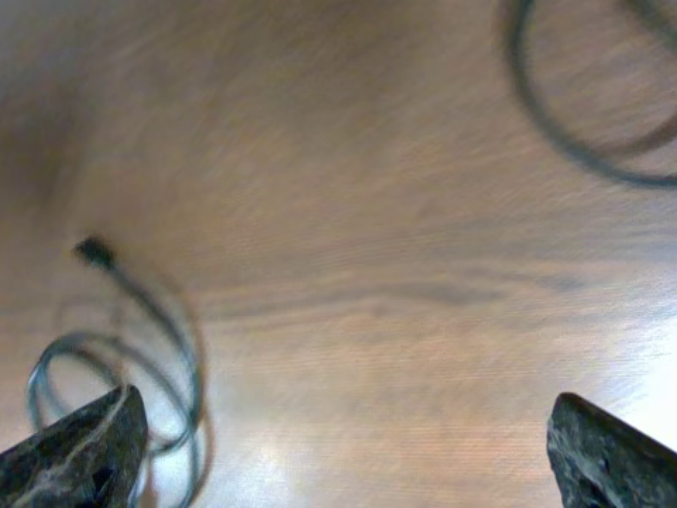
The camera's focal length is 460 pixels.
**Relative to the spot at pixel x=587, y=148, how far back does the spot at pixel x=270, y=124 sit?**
Approximately 5.6 cm.

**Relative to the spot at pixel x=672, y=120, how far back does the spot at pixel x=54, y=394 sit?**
Approximately 19.9 cm.

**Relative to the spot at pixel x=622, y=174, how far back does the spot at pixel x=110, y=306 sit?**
Approximately 13.9 cm.

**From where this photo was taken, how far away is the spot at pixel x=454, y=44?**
Approximately 20.4 cm.

